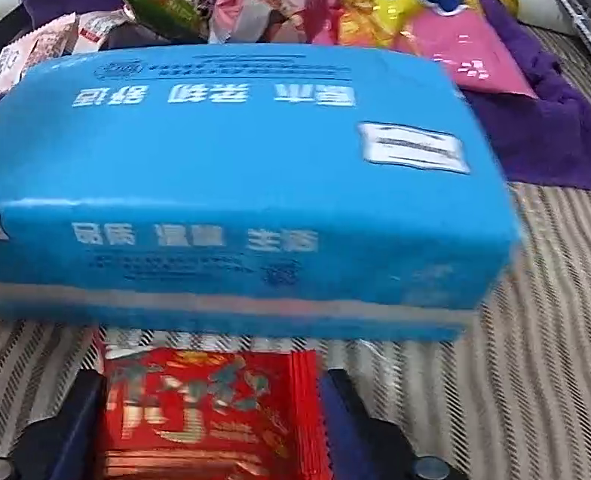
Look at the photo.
How far would I have to move to get from the surface at (136, 24) to the surface at (63, 197) in a straight line, in cm?
=> 18.8 centimetres
For this image, determine the depth of the surface at (418, 155). Give it in cm.
=> 10.7 centimetres
I want to know how far the surface at (343, 175) is from the camera. Give it in cm.
=> 10.2 centimetres
What is the range offset of the surface at (136, 24) behind the surface at (447, 160), in cm?
=> 13.1 centimetres
The surface at (218, 172) is less than 22 centimetres from camera, true?
=> yes
What distance separates the surface at (281, 173) from the surface at (418, 155), in cm?
=> 3.4 centimetres
